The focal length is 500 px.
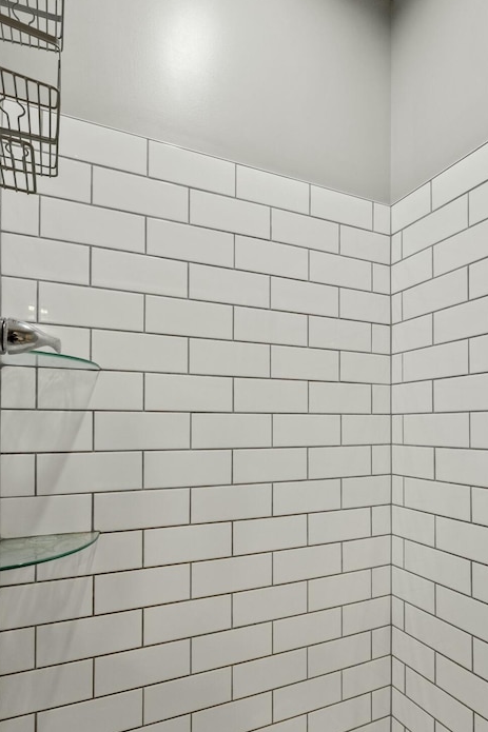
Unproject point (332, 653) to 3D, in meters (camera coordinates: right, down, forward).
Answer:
(0.25, 0.81, 1.32)

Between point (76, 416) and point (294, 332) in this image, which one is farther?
point (294, 332)

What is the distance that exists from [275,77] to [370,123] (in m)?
0.33

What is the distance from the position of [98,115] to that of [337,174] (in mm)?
673

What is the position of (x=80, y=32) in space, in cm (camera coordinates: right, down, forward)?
(-37, -74, 120)

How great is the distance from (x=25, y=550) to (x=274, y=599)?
651mm

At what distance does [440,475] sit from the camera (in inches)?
50.6

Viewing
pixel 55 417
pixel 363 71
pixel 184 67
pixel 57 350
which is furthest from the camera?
pixel 363 71

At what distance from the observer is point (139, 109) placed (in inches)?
48.9

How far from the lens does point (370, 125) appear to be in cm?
157

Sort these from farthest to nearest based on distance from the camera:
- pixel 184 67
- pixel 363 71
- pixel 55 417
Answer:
pixel 363 71 → pixel 184 67 → pixel 55 417

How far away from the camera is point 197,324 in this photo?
48.6 inches

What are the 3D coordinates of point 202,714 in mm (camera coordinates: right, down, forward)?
(-101, 857, 1143)

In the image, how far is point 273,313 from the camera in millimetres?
1332

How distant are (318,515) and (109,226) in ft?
2.98

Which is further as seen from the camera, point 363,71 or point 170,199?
point 363,71

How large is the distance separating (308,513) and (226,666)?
1.44 feet

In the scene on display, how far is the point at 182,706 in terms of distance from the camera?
3.69 feet

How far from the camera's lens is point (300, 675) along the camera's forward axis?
127 cm

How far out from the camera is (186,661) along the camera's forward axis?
1140mm

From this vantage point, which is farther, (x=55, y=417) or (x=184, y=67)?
(x=184, y=67)

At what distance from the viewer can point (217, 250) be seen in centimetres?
128

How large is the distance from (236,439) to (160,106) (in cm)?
83
